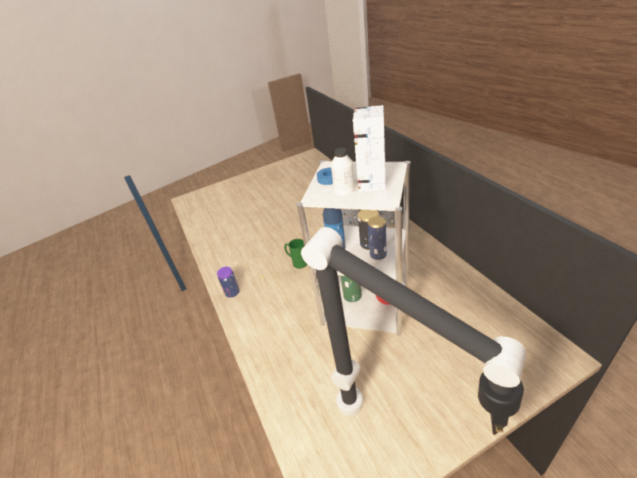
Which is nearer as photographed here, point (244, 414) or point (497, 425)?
point (497, 425)

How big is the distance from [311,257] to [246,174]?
65.14 inches

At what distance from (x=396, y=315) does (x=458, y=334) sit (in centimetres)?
54.5

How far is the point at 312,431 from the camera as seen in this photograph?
3.489ft

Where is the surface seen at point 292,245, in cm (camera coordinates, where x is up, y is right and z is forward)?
(-2.8, -10.5, 157.3)

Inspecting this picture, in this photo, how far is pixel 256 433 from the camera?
1.878m

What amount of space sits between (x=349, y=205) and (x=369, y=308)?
19.82 inches

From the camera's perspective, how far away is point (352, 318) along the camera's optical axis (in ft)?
4.391

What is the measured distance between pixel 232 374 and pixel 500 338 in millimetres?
1778

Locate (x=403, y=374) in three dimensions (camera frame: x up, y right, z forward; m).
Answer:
(-0.407, 0.254, 1.158)

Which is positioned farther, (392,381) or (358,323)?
(358,323)

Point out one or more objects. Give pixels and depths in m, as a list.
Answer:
- can (377, 237): 1.125 m
- box (369, 147): 0.956 m
- jar (228, 282): 1.446 m
- bottle (342, 173): 0.994 m

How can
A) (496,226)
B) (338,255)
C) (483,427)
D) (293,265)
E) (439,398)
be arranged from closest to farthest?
(338,255) < (483,427) < (439,398) < (496,226) < (293,265)

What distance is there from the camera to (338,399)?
1.088 meters

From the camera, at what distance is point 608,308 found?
3.324ft

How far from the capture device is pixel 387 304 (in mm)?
1365

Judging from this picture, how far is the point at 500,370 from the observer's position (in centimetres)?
64.4

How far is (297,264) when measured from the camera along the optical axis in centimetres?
156.8
